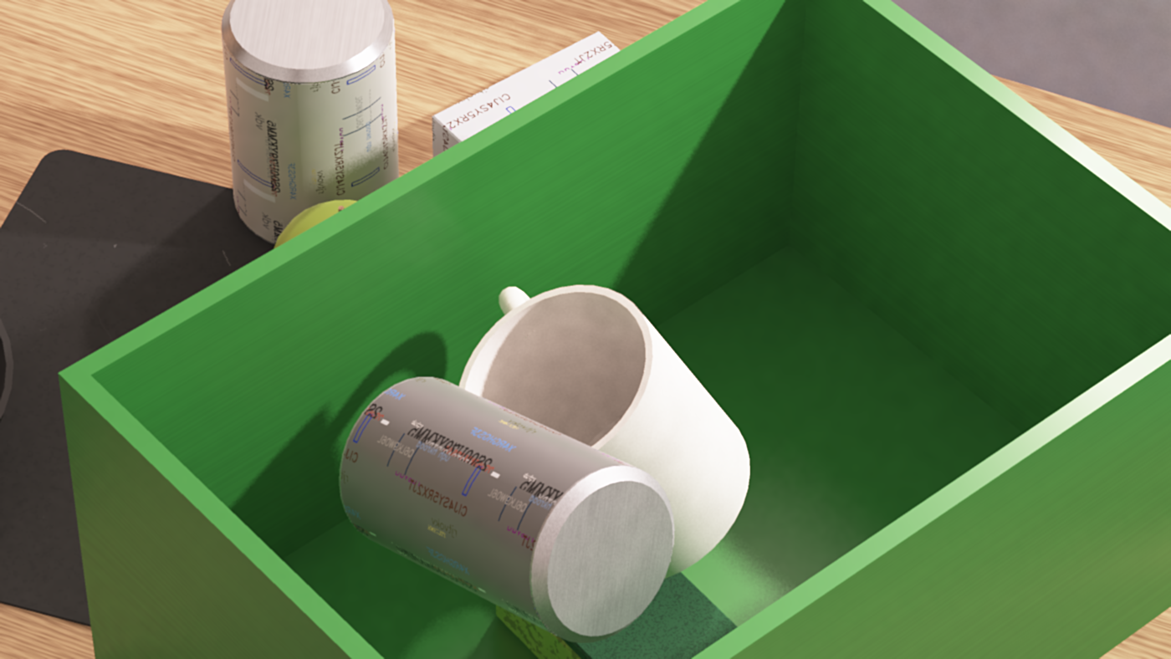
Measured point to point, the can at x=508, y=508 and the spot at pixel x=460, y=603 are 0.22 m apart.
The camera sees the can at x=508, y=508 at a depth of 1.36 m.
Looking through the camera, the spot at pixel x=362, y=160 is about 1.67 m away.
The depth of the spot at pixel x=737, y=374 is 1.66 m.
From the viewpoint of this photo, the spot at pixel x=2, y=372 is 1.61 m away.
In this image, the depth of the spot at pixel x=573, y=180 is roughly 1.57 m.
